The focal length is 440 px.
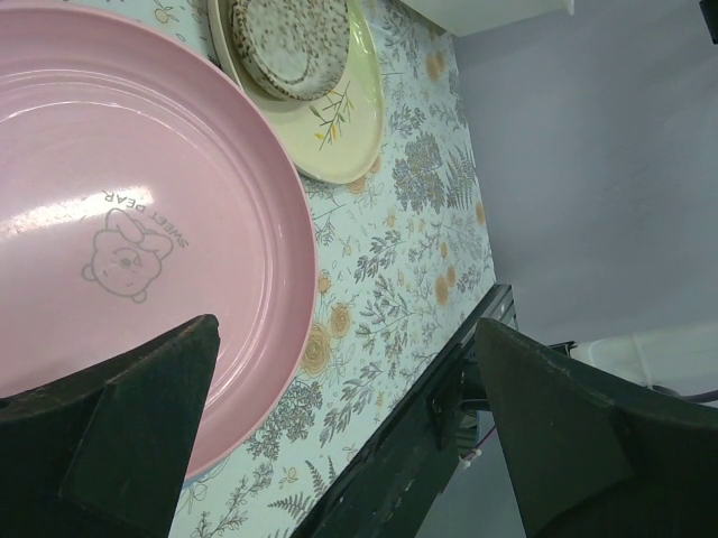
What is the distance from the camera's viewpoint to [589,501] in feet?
0.261

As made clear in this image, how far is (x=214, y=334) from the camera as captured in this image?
0.148 meters

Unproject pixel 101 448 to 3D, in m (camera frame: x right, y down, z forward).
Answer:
(-0.046, 0.033, 0.081)

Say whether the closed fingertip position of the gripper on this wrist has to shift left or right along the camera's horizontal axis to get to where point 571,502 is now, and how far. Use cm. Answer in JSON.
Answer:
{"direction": "right", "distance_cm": 4.5}

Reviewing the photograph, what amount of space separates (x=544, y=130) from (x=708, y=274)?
12.60 inches

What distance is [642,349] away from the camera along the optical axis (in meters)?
0.453

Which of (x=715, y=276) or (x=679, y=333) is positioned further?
(x=715, y=276)

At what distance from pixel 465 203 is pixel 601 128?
0.759ft

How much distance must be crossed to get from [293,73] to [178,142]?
5.52 inches

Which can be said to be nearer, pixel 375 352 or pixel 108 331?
pixel 108 331

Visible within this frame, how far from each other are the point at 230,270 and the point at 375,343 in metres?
0.212

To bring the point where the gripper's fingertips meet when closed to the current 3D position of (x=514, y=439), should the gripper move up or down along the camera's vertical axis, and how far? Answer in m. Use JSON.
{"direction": "down", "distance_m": 0.026}

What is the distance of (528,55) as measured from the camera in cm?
66.4

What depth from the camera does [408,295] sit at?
484 mm

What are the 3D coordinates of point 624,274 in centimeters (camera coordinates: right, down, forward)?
(44.1, 0.1, 70.2)

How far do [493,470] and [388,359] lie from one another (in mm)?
357

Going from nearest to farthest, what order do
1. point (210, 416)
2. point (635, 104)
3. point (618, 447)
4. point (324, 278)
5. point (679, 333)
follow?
1. point (618, 447)
2. point (210, 416)
3. point (324, 278)
4. point (679, 333)
5. point (635, 104)

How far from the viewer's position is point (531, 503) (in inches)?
4.13

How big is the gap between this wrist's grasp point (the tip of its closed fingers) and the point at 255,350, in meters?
0.110

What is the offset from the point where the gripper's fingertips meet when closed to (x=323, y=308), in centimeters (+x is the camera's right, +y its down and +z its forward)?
(-2.0, 1.1, 21.1)

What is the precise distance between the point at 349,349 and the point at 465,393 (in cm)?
24.6

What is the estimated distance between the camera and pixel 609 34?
1.992 feet

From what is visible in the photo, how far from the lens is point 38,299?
169 mm

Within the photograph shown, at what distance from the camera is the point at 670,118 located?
0.606 m

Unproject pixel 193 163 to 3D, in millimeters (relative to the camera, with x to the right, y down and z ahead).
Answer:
(-82, -57, 228)

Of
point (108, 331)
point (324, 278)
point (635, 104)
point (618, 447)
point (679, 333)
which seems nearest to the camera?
point (618, 447)

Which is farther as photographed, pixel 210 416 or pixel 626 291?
pixel 626 291
